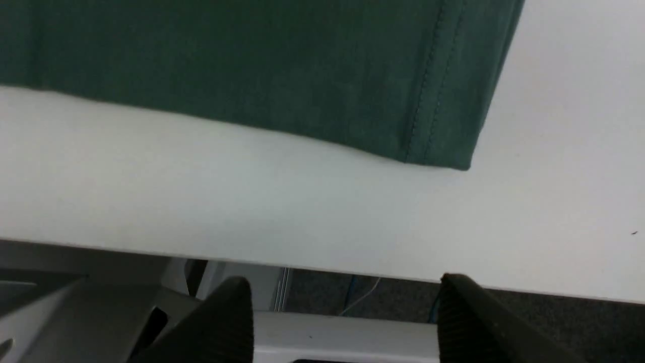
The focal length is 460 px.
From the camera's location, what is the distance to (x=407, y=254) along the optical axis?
18.7cm

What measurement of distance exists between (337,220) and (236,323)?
85 millimetres

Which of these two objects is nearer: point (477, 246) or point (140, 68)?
point (140, 68)

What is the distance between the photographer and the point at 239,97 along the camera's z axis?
0.158 meters

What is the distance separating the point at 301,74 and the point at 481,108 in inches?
2.55

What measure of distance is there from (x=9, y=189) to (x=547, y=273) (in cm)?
21.3

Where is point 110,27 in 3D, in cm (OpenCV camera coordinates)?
(-7.1, -5.2, 14.7)

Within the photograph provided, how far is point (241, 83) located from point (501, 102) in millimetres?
92

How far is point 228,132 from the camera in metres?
0.163

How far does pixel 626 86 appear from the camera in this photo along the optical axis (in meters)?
0.166

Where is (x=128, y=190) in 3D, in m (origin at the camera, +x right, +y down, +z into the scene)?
(-0.075, 0.000, 0.169)

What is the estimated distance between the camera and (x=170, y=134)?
0.531ft

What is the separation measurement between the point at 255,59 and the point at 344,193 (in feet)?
0.192

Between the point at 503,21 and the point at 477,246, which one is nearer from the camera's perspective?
the point at 503,21

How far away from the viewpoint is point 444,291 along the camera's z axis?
111 mm

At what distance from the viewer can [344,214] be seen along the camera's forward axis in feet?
0.585

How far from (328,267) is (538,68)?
10.8cm

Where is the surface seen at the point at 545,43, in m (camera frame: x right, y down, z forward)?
(0.074, -0.050, 0.158)

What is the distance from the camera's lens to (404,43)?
154 millimetres

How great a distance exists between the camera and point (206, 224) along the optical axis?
0.578ft
